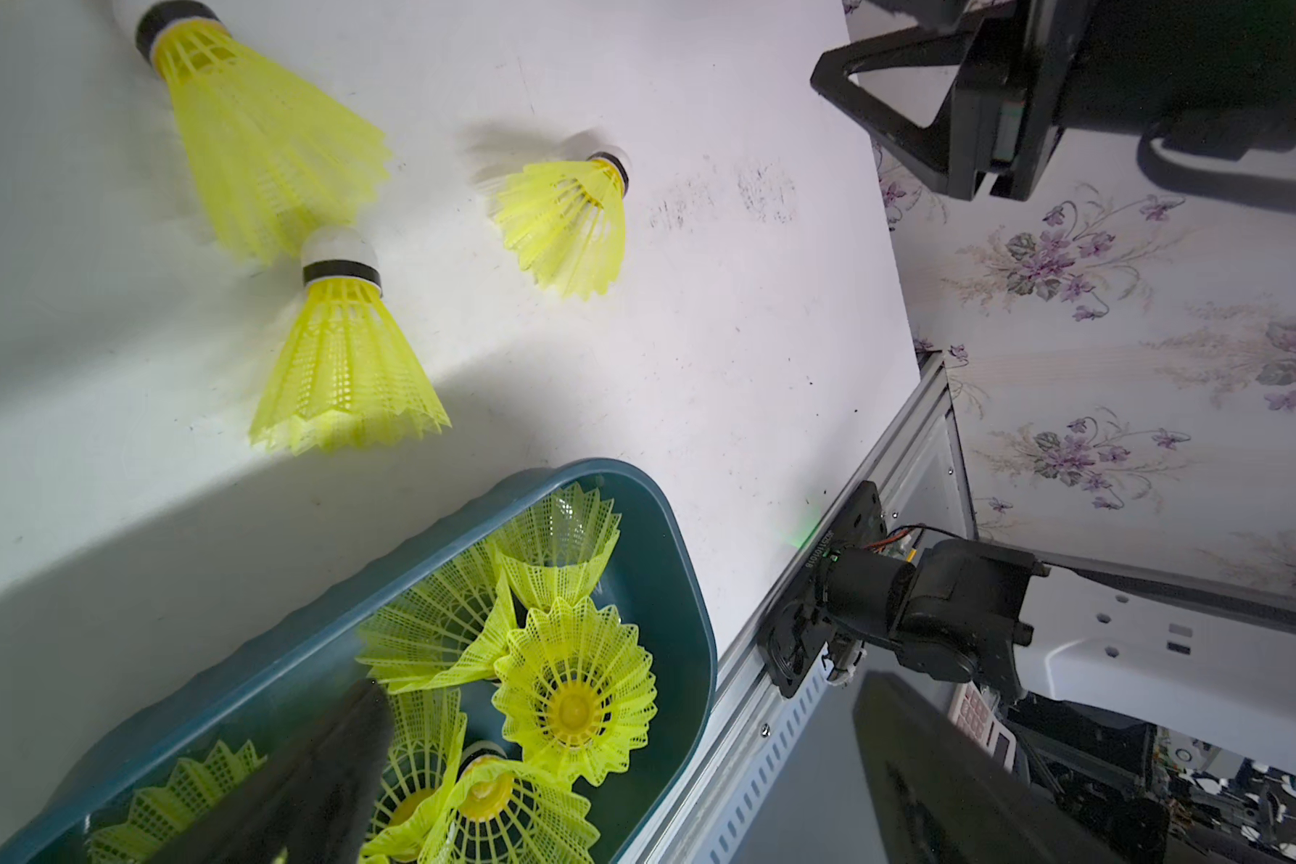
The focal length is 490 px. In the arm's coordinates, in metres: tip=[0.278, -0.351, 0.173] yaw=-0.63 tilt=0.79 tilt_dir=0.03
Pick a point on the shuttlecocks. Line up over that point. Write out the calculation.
Shuttlecocks: pixel (349, 362)
Going straight down, the gripper lands at: (411, 537)
Error right in the picture ≈ -0.029 m
Error up in the picture ≈ 0.069 m
Picture right, in the arm's axes = (cos(yaw), sin(yaw)) = (cos(-0.63), sin(-0.63)) = (0.808, -0.589)
Picture up, in the arm's axes = (-sin(yaw), cos(yaw)) = (0.589, 0.808)
Move = error right × picture right + error up × picture up = -0.029 × (0.808, -0.589) + 0.069 × (0.589, 0.808) = (0.017, 0.073) m
Target = tip + move = (0.278, -0.351) + (0.017, 0.073) = (0.295, -0.278) m
Distance to move = √(0.017² + 0.073²) = 0.075 m
Lined up before moving (within 0.02 m)? 0.075 ≥ 0.02, so no
